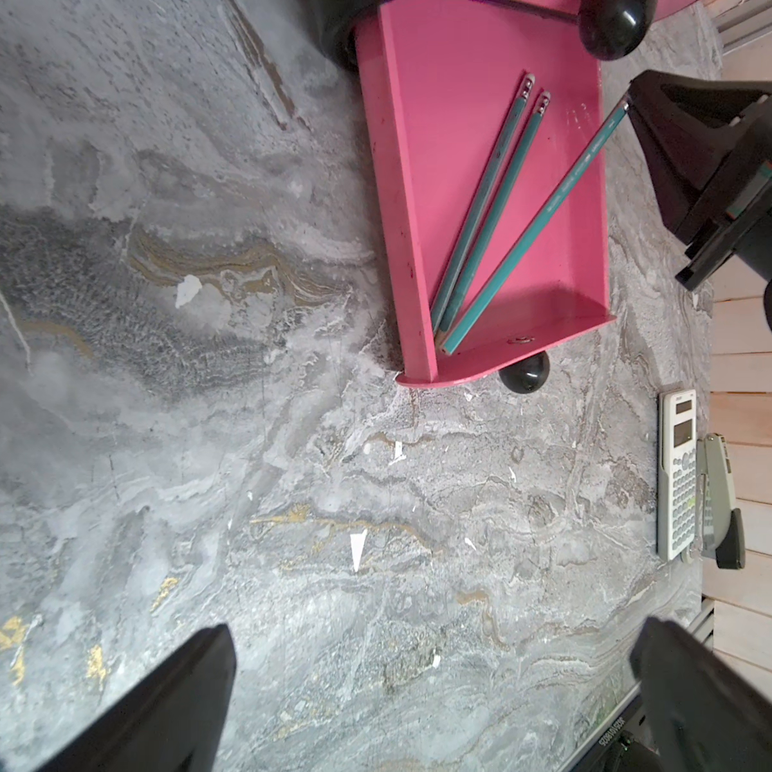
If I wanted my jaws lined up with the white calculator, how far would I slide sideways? Right by 0.257 m.
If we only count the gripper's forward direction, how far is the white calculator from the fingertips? 0.313 m.
